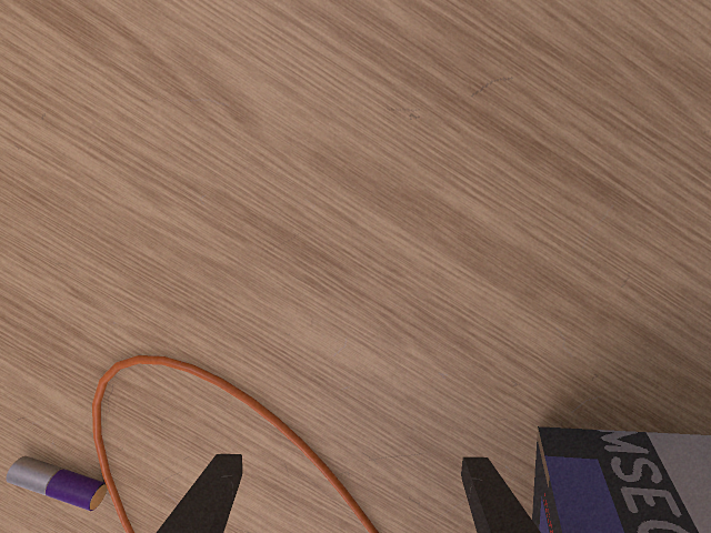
Need depth of the spot at column 469, row 232 from the camera. Use millimeters.
approx. 142 mm
Need depth of the battery at column 57, row 483 from the camera. Use millimeters.
approx. 235 mm
Need depth of the spot at column 607, row 423 from the camera. Use millimeters.
approx. 161 mm
Need depth of the spot at column 443, row 193 from the camera. Use millimeters.
approx. 138 mm
Need depth of the spot at column 673, row 133 from the camera. Use millimeters.
approx. 118 mm
